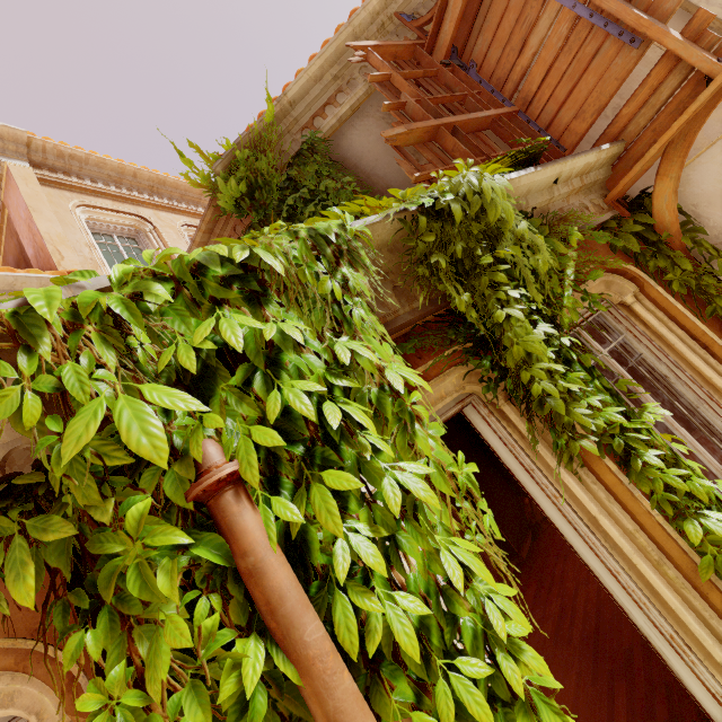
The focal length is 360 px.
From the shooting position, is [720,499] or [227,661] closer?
[227,661]

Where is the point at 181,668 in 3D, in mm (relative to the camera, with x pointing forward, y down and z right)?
(1209, 1030, -603)

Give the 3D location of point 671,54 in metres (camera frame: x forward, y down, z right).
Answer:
(3.36, -2.85, 2.89)

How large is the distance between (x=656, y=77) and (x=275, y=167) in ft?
15.3

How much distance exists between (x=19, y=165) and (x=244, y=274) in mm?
8402

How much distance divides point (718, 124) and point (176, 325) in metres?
5.91

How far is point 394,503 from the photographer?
152 cm

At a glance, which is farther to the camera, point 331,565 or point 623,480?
point 623,480

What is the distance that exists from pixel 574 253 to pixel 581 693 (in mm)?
4775

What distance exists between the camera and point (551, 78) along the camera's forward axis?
4.17 meters

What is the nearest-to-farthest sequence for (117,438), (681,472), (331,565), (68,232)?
(117,438) → (331,565) → (681,472) → (68,232)

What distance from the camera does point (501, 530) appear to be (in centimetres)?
806

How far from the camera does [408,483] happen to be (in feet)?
5.22

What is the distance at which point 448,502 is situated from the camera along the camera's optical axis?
5.78 feet

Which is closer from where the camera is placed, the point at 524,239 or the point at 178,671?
the point at 178,671

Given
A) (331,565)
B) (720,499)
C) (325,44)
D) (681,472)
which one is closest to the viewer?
(331,565)

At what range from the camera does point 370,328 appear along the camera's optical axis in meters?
2.04

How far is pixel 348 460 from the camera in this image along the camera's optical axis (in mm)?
1640

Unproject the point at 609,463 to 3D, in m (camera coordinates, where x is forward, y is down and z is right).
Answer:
(2.54, 0.72, 1.75)

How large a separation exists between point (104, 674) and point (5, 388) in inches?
40.8

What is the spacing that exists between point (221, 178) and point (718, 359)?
668 centimetres

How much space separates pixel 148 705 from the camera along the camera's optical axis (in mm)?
1225

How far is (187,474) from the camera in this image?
1.37 m
